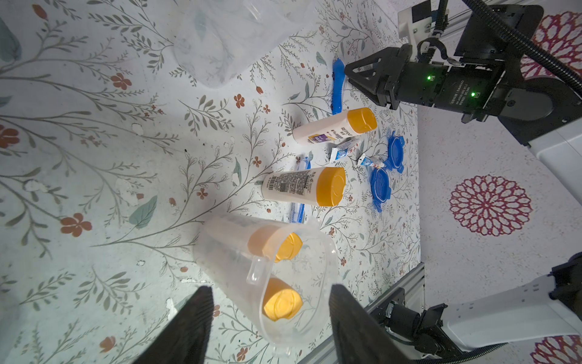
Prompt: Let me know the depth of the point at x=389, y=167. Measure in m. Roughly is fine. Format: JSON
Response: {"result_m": 0.53}

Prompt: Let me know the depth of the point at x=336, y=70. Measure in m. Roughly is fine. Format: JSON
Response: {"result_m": 0.38}

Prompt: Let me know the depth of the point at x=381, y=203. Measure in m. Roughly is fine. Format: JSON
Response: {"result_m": 0.49}

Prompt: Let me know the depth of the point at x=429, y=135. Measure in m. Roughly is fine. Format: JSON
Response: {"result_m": 0.72}

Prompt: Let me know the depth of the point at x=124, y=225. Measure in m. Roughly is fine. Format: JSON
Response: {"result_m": 0.19}

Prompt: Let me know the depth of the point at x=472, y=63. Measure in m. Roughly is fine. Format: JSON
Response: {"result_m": 0.28}

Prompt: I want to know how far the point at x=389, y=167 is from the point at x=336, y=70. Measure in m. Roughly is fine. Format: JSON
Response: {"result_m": 0.28}

